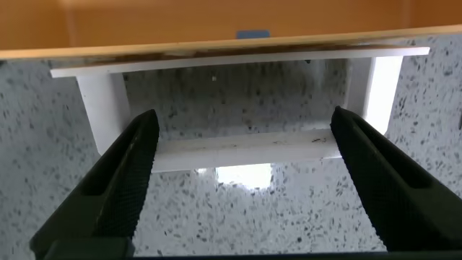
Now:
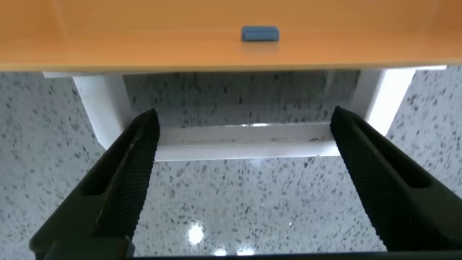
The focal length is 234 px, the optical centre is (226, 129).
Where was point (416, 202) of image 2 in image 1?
on the gripper
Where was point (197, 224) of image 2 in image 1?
out of view
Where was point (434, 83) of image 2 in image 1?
hidden
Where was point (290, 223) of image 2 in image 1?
out of view
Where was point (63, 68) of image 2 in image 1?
moved
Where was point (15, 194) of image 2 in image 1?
out of view
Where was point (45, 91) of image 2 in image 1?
hidden
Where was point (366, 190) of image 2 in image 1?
on the gripper
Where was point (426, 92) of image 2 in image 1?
hidden
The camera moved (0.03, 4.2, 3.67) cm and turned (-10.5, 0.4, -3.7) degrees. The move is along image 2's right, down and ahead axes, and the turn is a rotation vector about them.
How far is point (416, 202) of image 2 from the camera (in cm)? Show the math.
In image 1: it moves with the camera, so can't triangulate
Depth ≈ 6.6 cm
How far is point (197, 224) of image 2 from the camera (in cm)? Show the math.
In image 1: out of view, so can't triangulate
Depth ≈ 18.2 cm
